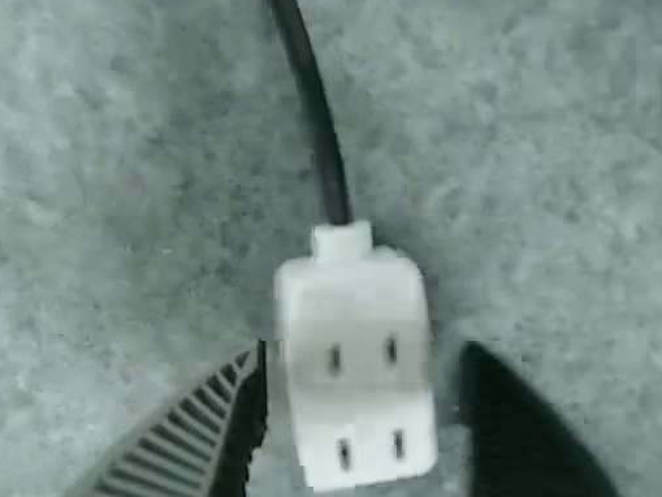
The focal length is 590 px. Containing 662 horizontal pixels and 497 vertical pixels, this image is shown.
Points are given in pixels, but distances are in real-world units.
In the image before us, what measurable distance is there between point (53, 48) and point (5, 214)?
4.0 cm

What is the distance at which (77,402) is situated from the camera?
0.495 feet

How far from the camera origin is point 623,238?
12.6cm

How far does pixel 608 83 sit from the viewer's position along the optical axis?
0.114 meters

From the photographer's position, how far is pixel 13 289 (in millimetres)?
143

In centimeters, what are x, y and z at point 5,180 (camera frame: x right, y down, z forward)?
(-7.5, -1.6, 13.5)

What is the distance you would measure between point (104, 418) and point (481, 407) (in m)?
0.098

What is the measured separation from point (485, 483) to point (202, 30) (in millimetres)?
100

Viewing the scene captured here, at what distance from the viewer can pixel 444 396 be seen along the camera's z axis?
0.142 meters

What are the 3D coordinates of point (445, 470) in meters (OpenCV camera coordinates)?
(0.028, 0.055, 0.147)

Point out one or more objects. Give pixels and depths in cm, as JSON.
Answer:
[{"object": "white outlet socket", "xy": [354, 367], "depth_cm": 12.3}]

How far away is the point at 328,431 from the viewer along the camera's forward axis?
125 millimetres

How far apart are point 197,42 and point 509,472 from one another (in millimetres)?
100

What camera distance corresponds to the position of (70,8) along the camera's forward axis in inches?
4.85

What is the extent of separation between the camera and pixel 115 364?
14.6 cm
